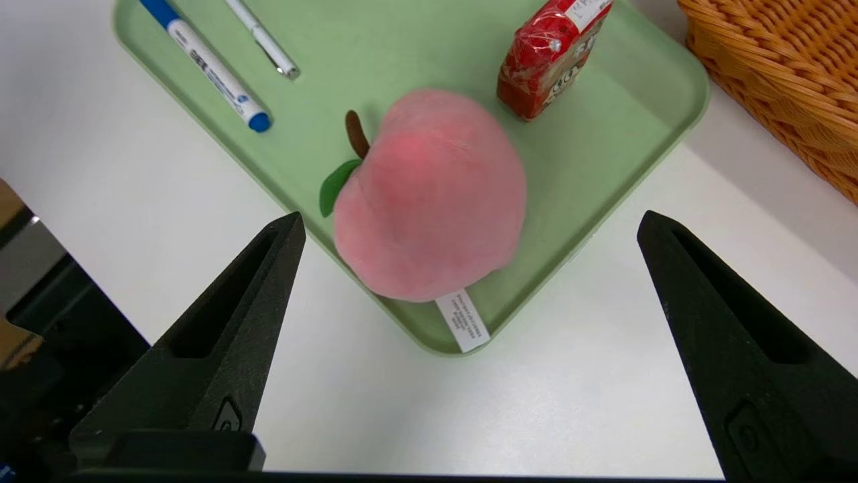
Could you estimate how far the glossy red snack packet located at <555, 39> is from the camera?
Roughly 21.1 centimetres.

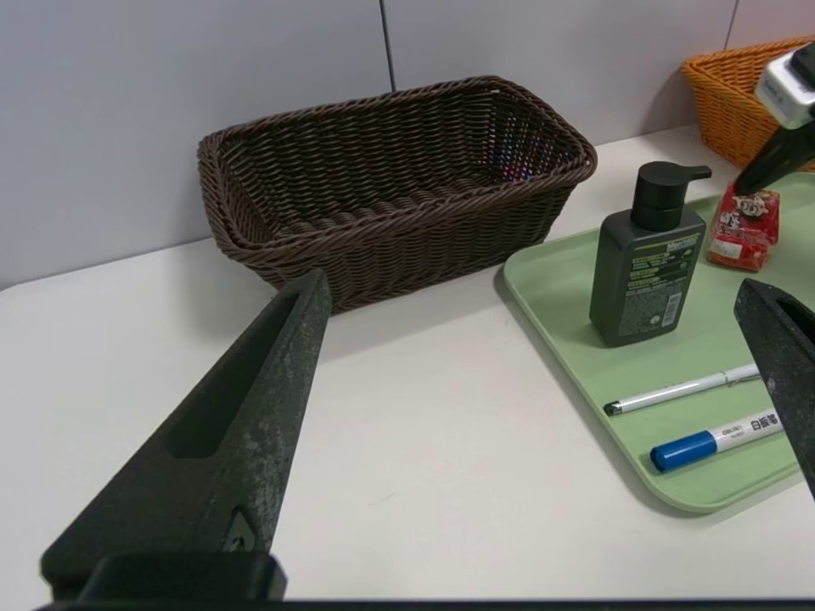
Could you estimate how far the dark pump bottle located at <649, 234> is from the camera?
Roughly 34.9 centimetres.

